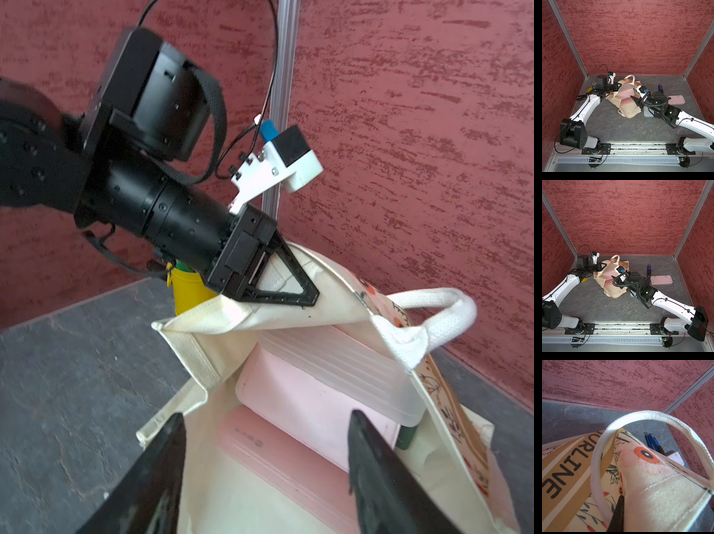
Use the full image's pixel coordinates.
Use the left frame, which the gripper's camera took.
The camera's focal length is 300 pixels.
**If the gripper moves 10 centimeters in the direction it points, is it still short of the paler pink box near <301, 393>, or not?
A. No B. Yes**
B.

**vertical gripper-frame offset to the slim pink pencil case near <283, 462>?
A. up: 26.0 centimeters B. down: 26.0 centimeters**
B.

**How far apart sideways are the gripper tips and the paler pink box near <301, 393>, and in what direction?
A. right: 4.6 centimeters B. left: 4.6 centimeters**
A.

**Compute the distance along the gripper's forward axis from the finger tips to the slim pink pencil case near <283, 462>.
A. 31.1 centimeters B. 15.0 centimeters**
B.

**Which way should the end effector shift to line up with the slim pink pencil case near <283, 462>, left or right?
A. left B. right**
B.

